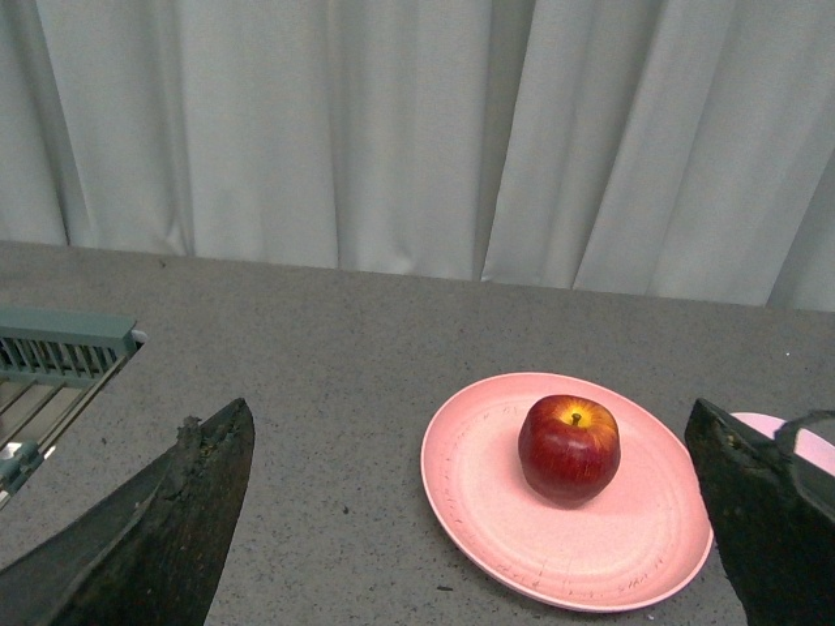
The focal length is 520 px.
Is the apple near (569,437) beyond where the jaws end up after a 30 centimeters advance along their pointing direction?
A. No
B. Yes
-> A
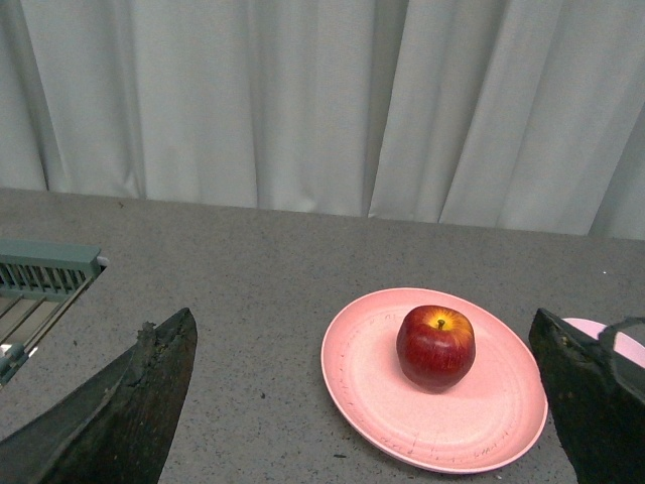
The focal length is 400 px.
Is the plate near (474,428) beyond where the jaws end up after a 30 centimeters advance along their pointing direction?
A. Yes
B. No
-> B
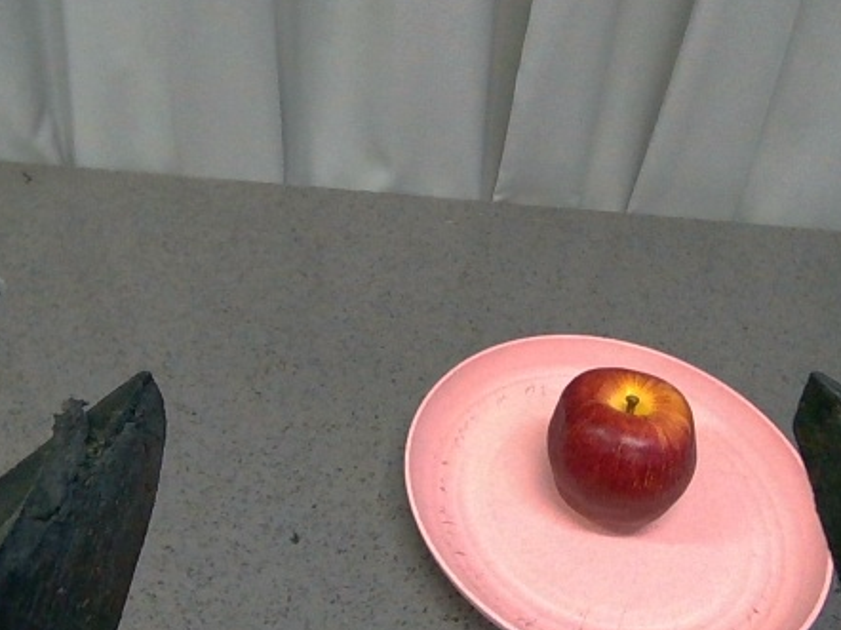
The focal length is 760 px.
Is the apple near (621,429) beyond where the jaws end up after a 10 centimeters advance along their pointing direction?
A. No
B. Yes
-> B
